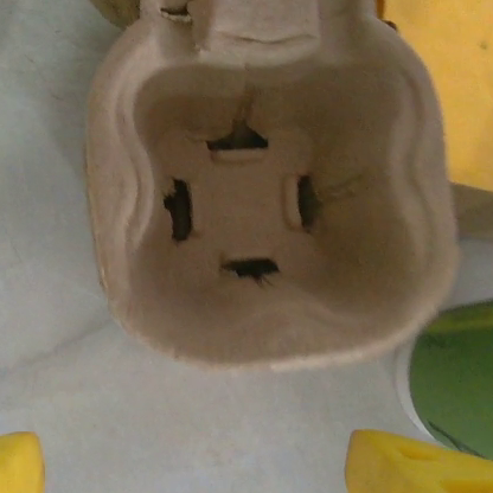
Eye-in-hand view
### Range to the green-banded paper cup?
157 millimeters

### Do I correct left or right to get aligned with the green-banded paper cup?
right

